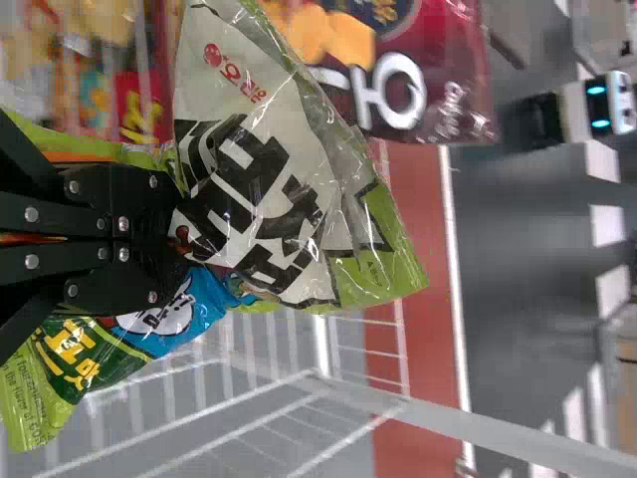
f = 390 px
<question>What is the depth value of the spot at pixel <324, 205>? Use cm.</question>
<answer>That's 16.2 cm.</answer>
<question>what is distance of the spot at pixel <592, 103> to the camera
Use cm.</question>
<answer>308.2 cm from the camera.</answer>
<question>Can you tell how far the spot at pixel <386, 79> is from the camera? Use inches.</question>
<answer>Its depth is about 10.5 in.</answer>
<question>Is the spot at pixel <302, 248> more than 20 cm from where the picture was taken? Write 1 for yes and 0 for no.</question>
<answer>0</answer>
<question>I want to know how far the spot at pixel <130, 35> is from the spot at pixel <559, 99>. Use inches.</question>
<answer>roughly 148.0 in</answer>
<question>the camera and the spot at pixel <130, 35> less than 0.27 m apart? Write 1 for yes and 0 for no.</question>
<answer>0</answer>
